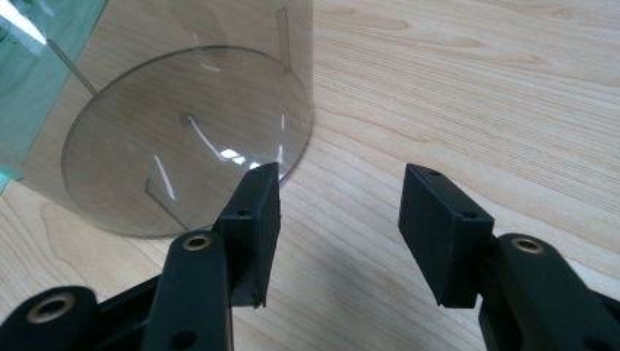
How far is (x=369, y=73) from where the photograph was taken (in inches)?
7.74

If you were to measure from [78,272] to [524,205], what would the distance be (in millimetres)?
198

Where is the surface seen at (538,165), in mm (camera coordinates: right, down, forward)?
(110, -4, 151)

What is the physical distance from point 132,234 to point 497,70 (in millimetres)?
219

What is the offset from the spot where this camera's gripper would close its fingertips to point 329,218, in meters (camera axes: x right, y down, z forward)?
(0.000, 0.013, 0.031)

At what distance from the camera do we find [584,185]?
0.470ft

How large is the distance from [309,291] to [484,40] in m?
0.195

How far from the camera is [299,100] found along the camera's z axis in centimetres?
17.3

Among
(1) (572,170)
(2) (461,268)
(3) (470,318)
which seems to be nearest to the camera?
(2) (461,268)

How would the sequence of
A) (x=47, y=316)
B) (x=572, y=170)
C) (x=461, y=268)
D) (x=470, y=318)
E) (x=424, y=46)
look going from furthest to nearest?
(x=424, y=46), (x=572, y=170), (x=470, y=318), (x=461, y=268), (x=47, y=316)

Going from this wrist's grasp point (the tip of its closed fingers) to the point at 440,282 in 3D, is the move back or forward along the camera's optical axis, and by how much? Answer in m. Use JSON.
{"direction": "back", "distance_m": 0.035}

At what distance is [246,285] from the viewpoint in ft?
0.244

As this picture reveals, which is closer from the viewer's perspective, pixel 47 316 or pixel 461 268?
pixel 47 316

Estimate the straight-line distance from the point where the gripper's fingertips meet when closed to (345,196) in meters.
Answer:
0.037

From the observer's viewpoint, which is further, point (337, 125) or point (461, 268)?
point (337, 125)

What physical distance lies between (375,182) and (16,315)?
0.130 metres

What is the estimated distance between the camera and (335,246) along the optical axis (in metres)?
0.136

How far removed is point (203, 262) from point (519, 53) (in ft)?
0.737

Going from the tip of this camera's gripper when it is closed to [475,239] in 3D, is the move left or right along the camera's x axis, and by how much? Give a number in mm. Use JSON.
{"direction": "right", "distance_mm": 28}

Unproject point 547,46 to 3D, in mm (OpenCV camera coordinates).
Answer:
(151, -82, 200)

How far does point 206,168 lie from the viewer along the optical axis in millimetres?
157

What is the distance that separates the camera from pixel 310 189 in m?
0.153

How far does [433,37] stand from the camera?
21.3 cm

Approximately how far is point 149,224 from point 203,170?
35mm

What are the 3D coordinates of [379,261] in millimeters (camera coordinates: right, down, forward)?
(29, 35, 131)

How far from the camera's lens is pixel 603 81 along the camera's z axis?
179 mm

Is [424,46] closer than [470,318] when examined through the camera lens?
No
